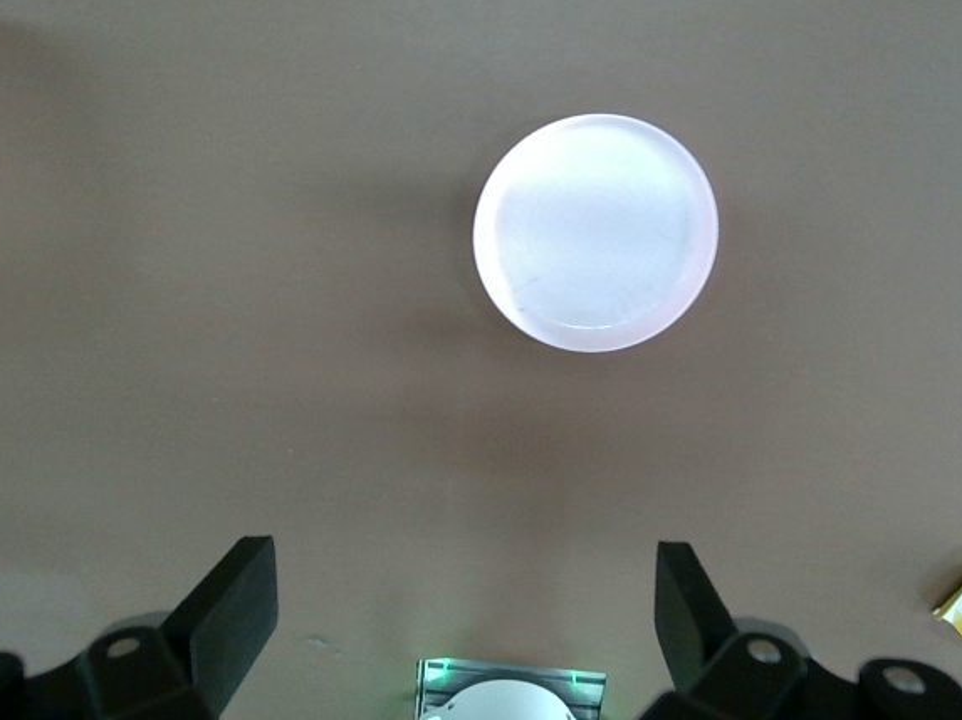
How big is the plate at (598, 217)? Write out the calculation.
Physical span ≈ 18.4 cm
Edges: (474, 233), (717, 233)
Span in the image = 717 - 474 = 243 px
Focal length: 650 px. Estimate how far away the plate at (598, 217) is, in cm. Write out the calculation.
Depth = focal length * physical span / span in the image = 650 * 18.4 / 243 = 49.2 cm
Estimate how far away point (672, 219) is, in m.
0.496
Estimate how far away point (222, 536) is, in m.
0.615
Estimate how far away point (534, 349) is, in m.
0.541
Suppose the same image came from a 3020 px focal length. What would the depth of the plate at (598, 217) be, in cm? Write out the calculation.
Depth = focal length * physical span / span in the image = 3020 * 18.4 / 243 = 228.7 cm
